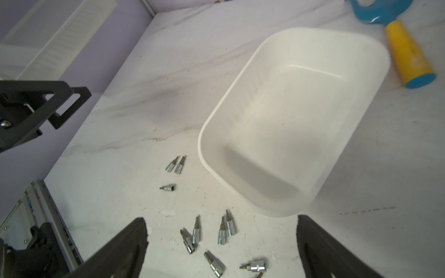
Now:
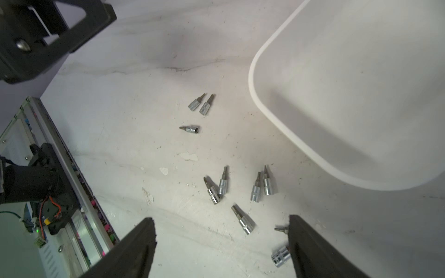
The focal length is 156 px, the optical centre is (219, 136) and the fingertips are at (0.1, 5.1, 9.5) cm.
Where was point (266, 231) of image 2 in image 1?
[234, 272]
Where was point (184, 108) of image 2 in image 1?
[163, 171]
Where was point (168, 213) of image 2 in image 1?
[152, 271]
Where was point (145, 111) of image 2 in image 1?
[133, 178]
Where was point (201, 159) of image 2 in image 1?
[178, 214]
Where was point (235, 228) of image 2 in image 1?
[209, 275]
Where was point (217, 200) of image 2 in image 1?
[192, 249]
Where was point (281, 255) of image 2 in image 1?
out of view
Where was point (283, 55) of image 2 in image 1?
[226, 121]
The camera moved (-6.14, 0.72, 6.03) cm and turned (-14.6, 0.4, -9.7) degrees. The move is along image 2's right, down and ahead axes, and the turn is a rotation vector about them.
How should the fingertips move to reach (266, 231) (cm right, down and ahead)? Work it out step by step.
Match in image 1: (234, 272)
Lens distortion: small
Corrected for the turn = (234, 272) rotated by (14.6, -0.4, 9.7) degrees = (214, 214)
Parallax in x = 214 - 266 = -52 px
Pixels from centre = 214 - 219 = -5 px
Depth = (focal length * move right - pixels from centre * move ahead) / parallax = (156 * (-6.14) - (-5) * 6.03) / (-52) = (-957.84 - (-30.15)) / (-52) = -927.69 / (-52) = 17.8 cm
Right of the camera ≈ 5.3 cm
Down from the camera ≈ 10.2 cm
Offset = (right, down, depth) - fingertips = (5.3, 10.2, 17.8) - (0.1, 5.1, 9.5) = (5.2, 5.1, 8.3) cm
If I closed now, would that point be between the fingertips? no
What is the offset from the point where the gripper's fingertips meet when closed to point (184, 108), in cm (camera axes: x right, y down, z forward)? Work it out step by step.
Match in image 1: (163, 171)
Lens distortion: small
Corrected for the turn = (163, 171) rotated by (14.6, -0.4, 9.7) degrees = (161, 121)
Parallax in x = 161 - 184 = -23 px
Pixels from centre = 161 - 219 = -58 px
Depth = (focal length * move right - pixels from centre * move ahead) / parallax = (156 * (-6.14) - (-58) * 6.03) / (-23) = (-957.84 - (-349.74)) / (-23) = -608.1 / (-23) = 26.4 cm
Right of the camera ≈ -5.9 cm
Down from the camera ≈ -4.3 cm
Offset = (right, down, depth) - fingertips = (-5.9, -4.3, 26.4) - (0.1, 5.1, 9.5) = (-6.0, -9.4, 16.9) cm
If I closed now, would that point be between the fingertips? no
